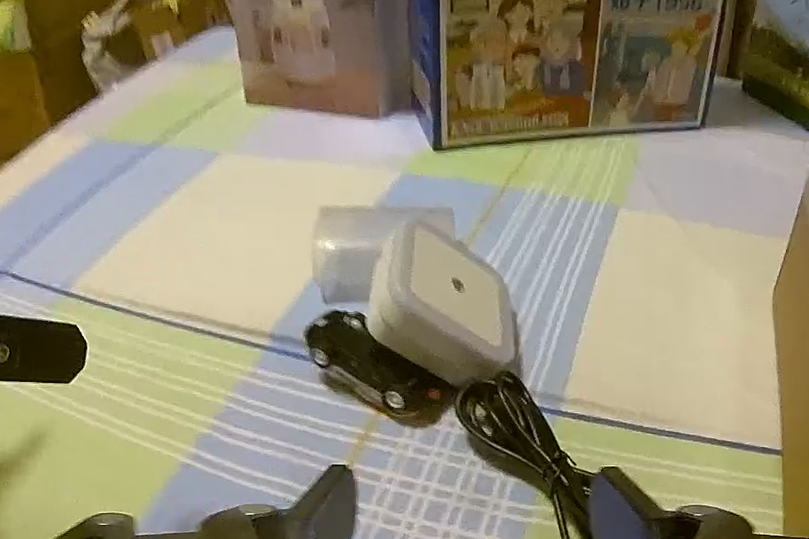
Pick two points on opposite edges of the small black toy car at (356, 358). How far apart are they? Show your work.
True size ≈ 6.9 cm
Edges: (312, 323), (437, 421)
Apparent size = √((437 − 312)² + (421 − 323)²) = 159 px
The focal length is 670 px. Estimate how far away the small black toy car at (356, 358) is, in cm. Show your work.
Depth = focal length × true size ÷ apparent size = 670 × 6.9 ÷ 159 = 29.1 cm
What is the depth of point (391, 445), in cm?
26.7
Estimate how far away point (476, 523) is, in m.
0.239
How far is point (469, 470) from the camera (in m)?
0.258
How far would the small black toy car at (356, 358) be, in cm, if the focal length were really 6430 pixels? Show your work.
Depth = focal length × true size ÷ apparent size = 6430 × 6.9 ÷ 159 = 279.0 cm
